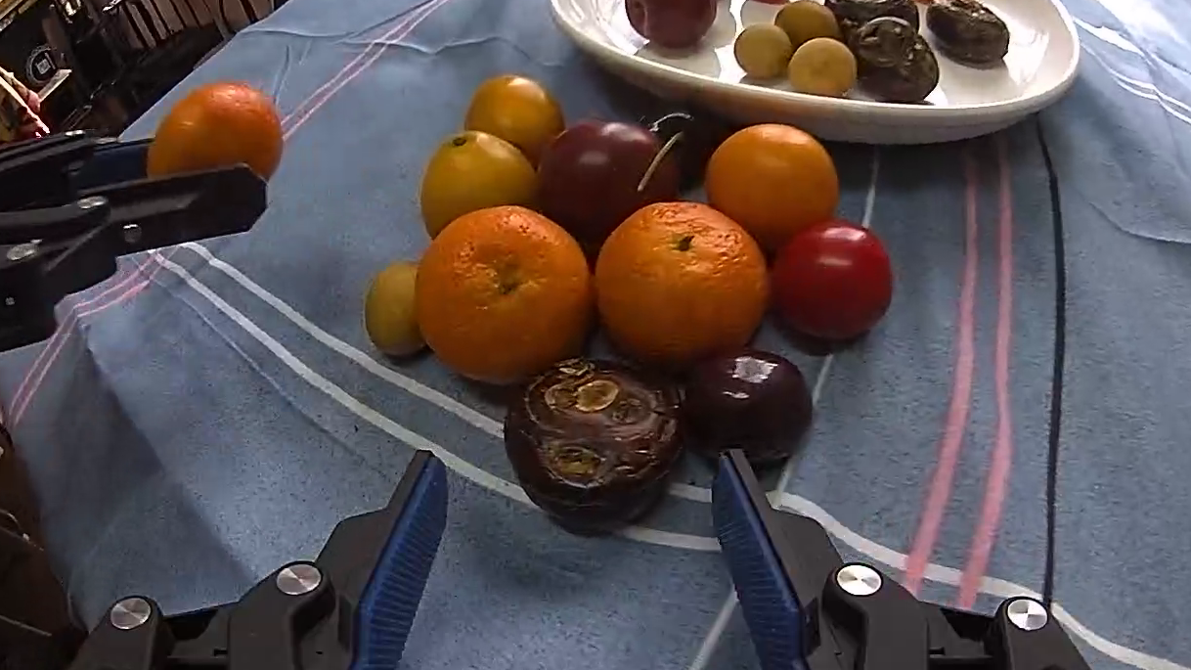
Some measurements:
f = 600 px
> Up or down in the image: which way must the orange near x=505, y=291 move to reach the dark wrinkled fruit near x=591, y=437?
down
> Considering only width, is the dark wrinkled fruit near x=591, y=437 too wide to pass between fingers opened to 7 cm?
no
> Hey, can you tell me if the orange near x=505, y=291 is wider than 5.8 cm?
no
